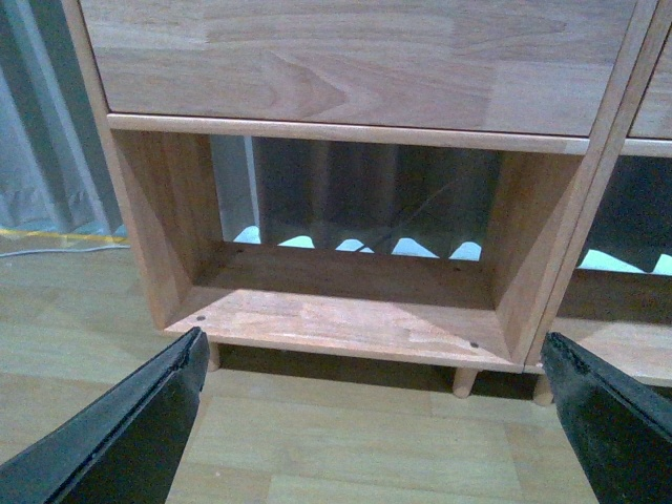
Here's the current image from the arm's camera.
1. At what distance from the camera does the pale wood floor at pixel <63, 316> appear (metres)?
Maybe 0.880 m.
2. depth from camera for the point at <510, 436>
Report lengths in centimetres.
Maybe 68.3 cm.
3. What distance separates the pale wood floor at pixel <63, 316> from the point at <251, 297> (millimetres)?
My estimate is 452 mm.
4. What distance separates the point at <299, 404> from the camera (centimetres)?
73.2 cm.
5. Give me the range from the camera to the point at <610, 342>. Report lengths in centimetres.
64.4 cm.
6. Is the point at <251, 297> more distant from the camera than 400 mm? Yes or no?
Yes.
